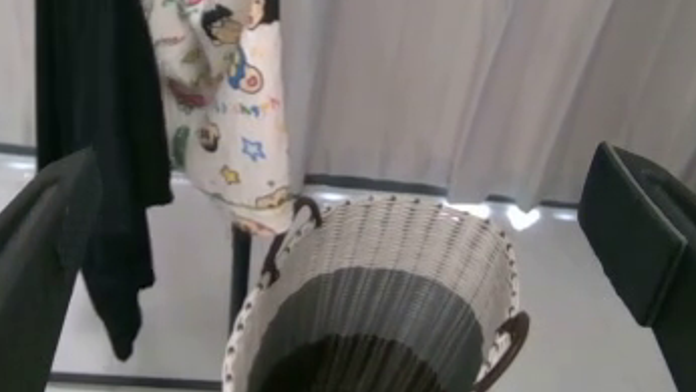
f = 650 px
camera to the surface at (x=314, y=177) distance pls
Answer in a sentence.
I'd estimate 1.87 m.
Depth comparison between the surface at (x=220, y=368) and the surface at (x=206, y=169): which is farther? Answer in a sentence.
My answer is the surface at (x=220, y=368).
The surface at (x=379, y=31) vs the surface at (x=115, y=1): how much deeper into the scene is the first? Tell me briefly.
By about 0.97 m.
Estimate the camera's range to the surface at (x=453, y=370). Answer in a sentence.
Its depth is about 1.17 m.
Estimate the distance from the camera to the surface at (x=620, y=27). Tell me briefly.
1.76 m.
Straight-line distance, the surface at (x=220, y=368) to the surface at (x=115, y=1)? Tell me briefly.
Around 0.86 m, point to point.
